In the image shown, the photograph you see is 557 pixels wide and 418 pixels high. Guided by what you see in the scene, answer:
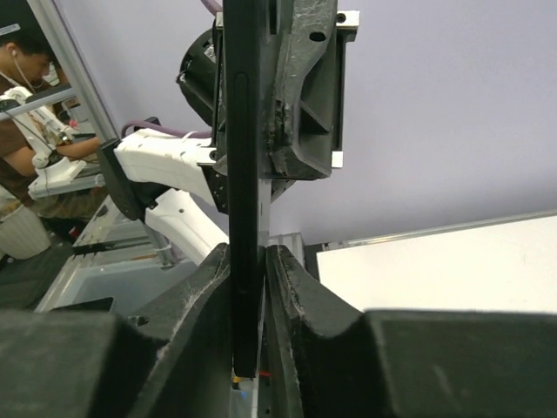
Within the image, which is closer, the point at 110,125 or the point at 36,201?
the point at 110,125

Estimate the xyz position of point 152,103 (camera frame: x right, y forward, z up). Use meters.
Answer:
(-0.215, 0.629, 0.181)

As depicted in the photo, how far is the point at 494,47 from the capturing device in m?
0.603

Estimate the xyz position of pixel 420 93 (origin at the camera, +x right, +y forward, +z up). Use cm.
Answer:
(23.9, 64.3, 19.4)

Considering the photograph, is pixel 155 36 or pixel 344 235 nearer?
pixel 155 36

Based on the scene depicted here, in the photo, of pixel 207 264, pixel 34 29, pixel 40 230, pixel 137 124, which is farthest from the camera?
pixel 40 230

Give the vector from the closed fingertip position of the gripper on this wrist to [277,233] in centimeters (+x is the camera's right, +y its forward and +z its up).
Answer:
(0.7, 66.7, -3.6)

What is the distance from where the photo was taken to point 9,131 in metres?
1.127

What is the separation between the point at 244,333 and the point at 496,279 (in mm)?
635

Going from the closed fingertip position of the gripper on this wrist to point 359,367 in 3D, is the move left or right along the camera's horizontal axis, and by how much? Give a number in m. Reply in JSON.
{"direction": "right", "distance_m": 0.019}

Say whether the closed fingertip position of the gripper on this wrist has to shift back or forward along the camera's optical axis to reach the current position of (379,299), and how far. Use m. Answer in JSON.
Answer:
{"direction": "forward", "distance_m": 0.493}

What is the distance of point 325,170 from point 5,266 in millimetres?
3099

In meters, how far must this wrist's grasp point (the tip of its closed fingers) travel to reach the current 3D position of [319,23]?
0.114

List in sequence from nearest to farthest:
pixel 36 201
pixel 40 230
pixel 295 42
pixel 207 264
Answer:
pixel 207 264
pixel 295 42
pixel 36 201
pixel 40 230

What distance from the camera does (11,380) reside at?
1.14 inches

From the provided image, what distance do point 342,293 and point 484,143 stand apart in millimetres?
375

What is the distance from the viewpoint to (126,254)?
88.3 cm

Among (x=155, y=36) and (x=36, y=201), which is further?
(x=36, y=201)

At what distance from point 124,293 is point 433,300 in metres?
0.595

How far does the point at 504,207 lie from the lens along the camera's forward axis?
782 millimetres

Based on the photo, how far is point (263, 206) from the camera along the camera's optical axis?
0.114 meters

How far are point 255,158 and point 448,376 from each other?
7.2 centimetres

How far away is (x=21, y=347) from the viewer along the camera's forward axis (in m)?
0.031

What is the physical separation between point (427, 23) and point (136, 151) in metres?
0.474

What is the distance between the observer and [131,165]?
453mm

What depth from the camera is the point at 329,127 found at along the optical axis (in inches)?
7.61

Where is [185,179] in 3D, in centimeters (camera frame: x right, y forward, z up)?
(-9.9, 39.4, 3.1)
